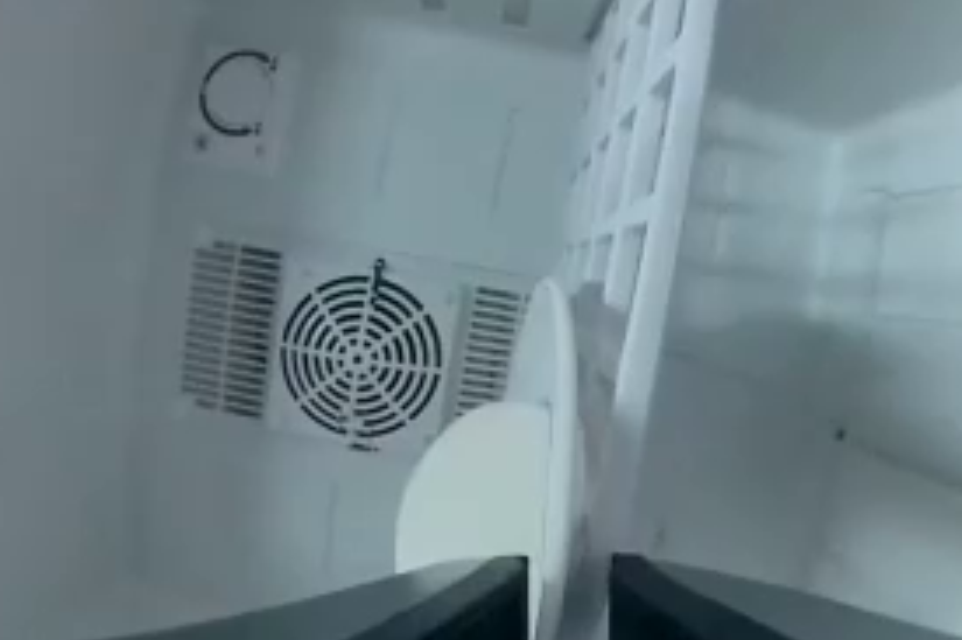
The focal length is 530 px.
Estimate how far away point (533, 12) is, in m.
0.23
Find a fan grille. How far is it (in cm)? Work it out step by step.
Position in the image: (365, 361)
Edge pixels: (303, 298), (419, 414)
Apparent size = √((419 - 303)² + (414 - 298)²) = 164 px
Real size ≈ 8.2 cm
Depth = focal length × real size / apparent size = 530 × 8.2 / 164 = 26.5 cm
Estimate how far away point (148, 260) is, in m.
0.24
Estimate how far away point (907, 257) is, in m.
0.23
